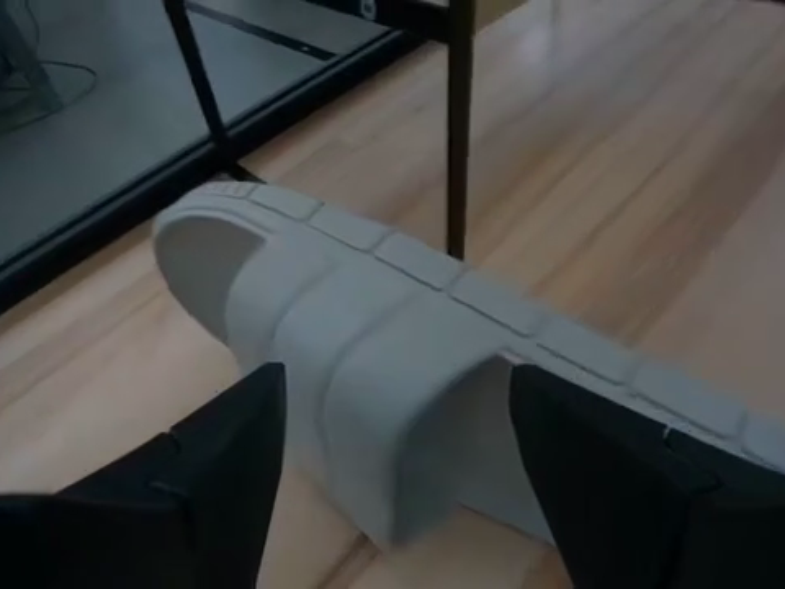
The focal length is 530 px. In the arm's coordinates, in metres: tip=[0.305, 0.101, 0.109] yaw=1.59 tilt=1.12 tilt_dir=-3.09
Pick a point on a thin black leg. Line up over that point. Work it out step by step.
Thin black leg: at (458, 38)
Going straight down, the gripper lands at: (403, 450)
Offset right in the image ≈ 0.025 m
Offset up in the image ≈ 0.105 m
Image right, in the arm's axes = (cos(yaw), sin(yaw)) = (cos(1.59), sin(1.59)) = (-0.019, 1.000)
Image up, in the arm's axes = (-sin(yaw), cos(yaw)) = (-1.000, -0.019)
Move = offset right × image right + offset up × image up = 0.025 × (-0.019, 1.000) + 0.105 × (-1.000, -0.019) = (-0.105, 0.023) m
New position = tip + move = (0.305, 0.101) + (-0.105, 0.023) = (0.200, 0.124) m
Distance to move = √((-0.105)² + 0.023²) = 0.107 m
Lined up to begin with (within 0.02 m)? 0.107 ≥ 0.02, so no
